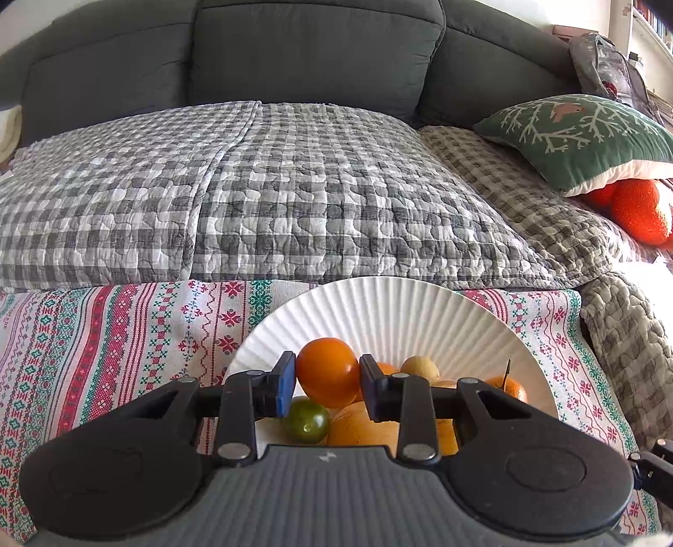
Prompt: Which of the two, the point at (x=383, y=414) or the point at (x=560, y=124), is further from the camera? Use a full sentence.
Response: Given the point at (x=383, y=414) and the point at (x=560, y=124), the farther one from the lens is the point at (x=560, y=124).

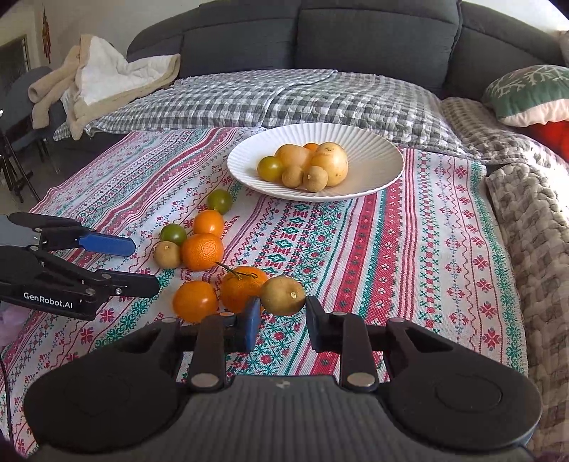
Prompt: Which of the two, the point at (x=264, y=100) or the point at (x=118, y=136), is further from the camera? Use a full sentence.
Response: Given the point at (x=264, y=100) and the point at (x=118, y=136), the farther one from the lens is the point at (x=118, y=136).

